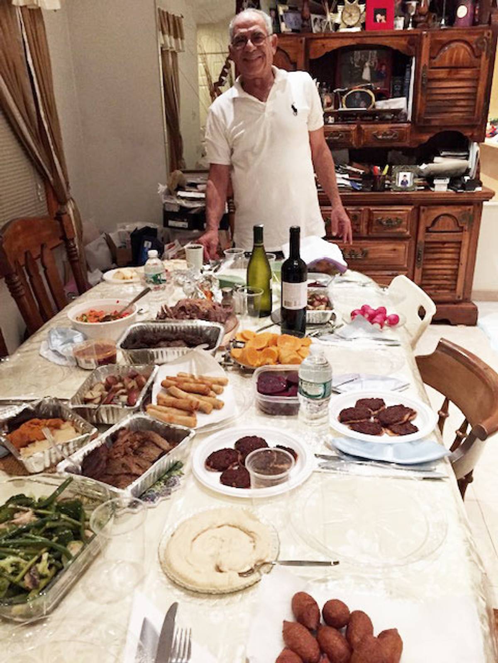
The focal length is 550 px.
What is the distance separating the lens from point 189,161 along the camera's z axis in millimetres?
3969

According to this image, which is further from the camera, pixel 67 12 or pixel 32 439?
pixel 67 12

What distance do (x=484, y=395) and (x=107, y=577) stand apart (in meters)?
0.94

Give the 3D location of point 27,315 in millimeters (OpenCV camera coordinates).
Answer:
(-846, -61, 2084)

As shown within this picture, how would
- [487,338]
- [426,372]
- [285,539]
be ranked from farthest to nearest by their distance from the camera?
[487,338]
[426,372]
[285,539]

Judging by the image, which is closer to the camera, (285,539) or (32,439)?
(285,539)

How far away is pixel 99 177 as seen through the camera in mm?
4020

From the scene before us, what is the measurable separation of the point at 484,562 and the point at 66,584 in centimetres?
151

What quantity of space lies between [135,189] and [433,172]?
2085mm

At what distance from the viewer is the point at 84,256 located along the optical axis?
362 cm

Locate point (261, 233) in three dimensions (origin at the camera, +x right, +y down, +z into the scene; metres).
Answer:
(0.04, -0.32, 1.78)

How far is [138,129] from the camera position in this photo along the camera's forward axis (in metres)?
3.87

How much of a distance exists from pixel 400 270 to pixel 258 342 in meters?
2.49

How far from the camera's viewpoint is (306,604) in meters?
0.70

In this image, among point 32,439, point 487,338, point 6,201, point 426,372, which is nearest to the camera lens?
point 32,439

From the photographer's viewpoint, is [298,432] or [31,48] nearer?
[298,432]

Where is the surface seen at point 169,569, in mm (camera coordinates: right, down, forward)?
(-115, 346, 795)

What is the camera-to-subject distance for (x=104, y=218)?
412cm

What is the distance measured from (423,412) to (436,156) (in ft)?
9.94

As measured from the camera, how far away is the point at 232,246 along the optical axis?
2.96 meters

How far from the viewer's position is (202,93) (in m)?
3.80

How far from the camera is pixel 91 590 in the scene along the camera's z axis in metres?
0.78

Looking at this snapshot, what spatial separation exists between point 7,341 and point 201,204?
58.5 inches
